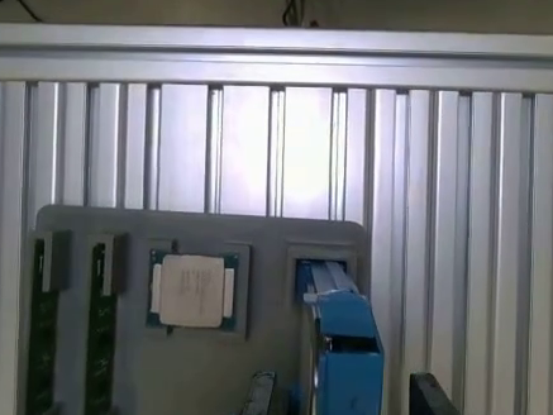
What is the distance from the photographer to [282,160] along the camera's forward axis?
0.32 m

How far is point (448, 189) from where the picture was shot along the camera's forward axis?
1.009 feet

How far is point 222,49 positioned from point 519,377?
0.28 metres

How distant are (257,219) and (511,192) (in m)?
0.16

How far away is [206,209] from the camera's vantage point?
318 mm

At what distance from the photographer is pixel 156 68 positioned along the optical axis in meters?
0.32

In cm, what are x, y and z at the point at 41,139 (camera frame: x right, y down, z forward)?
(-14.9, -4.3, 32.3)

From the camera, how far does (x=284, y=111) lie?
0.31m

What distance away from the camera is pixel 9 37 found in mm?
322

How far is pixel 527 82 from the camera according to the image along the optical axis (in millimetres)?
304

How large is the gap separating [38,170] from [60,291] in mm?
78

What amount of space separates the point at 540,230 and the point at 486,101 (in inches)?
3.48

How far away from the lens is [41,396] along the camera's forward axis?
0.31 meters

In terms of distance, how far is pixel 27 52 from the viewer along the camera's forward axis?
0.32m

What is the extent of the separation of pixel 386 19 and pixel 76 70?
952mm

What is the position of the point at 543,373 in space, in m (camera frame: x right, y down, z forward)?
(0.168, 0.105, 0.305)

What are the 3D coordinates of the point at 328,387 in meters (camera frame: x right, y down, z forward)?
(0.016, 0.055, 0.153)

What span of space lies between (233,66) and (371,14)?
91.8 cm
